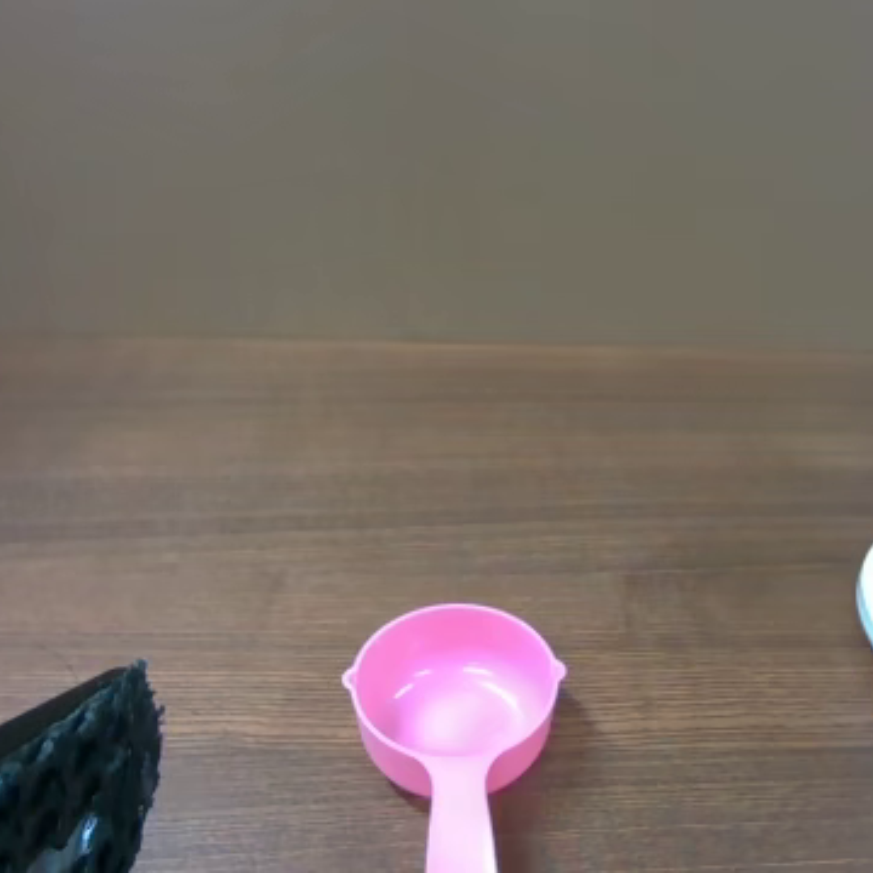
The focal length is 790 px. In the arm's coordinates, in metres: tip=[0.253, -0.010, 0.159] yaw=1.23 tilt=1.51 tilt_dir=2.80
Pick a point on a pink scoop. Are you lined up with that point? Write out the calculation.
Pink scoop: pixel (452, 677)
Where the gripper would land if it went straight down: below the picture
Gap right in the picture ≈ -0.029 m
Gap up in the picture ≈ 0.156 m
Picture right, in the arm's axes = (cos(yaw), sin(yaw)) = (cos(1.23), sin(1.23)) = (0.334, 0.942)
Picture up, in the arm's axes = (-sin(yaw), cos(yaw)) = (-0.942, 0.334)
Move = gap right × picture right + gap up × picture up = -0.029 × (0.334, 0.942) + 0.156 × (-0.942, 0.334) = (-0.157, 0.025) m
New position = tip + move = (0.253, -0.010) + (-0.157, 0.025) = (0.096, 0.015) m
Length of the move = √((-0.157)² + 0.025²) = 0.159 m
Lined up (within 0.02 m)? 0.159 ≥ 0.02, so no
